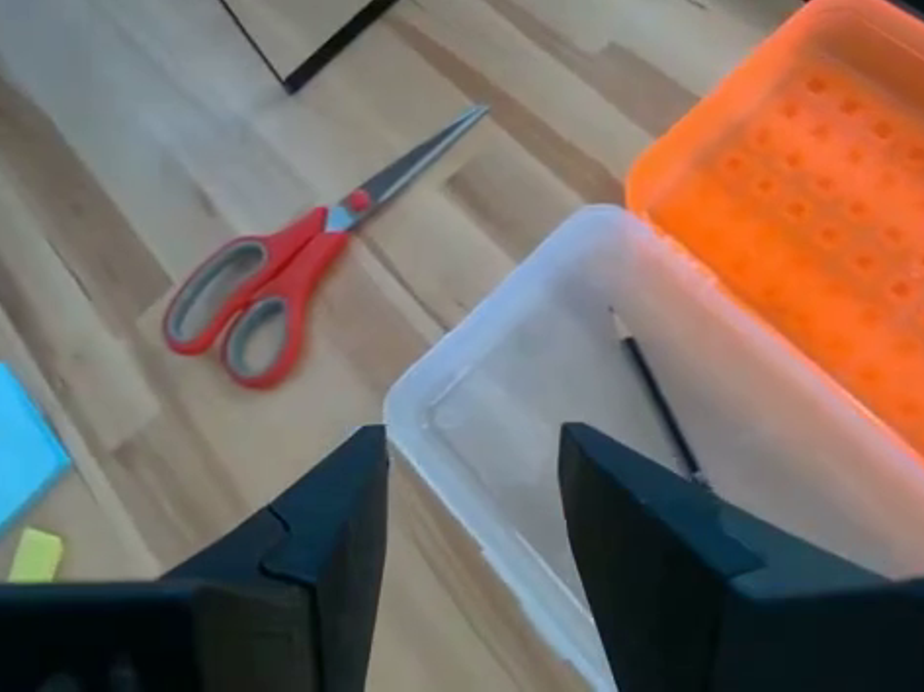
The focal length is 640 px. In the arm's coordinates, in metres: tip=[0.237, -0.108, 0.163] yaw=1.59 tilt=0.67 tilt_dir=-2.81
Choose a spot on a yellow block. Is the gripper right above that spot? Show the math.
Yellow block: at (40, 554)
Spot straight below the gripper: (547, 494)
Offset right in the image ≈ -0.250 m
Offset up in the image ≈ -0.027 m
Image right, in the arm's axes = (cos(yaw), sin(yaw)) = (cos(1.59), sin(1.59)) = (-0.019, 1.000)
Image up, in the arm's axes = (-sin(yaw), cos(yaw)) = (-1.000, -0.019)
Move = offset right × image right + offset up × image up = -0.250 × (-0.019, 1.000) + (-0.027) × (-1.000, -0.019) = (0.032, -0.249) m
Target = tip + move = (0.237, -0.108) + (0.032, -0.249) = (0.269, -0.357) m
Distance to move = √(0.032² + (-0.249)²) = 0.251 m
Lined up (within 0.02 m)? 0.251 ≥ 0.02, so no
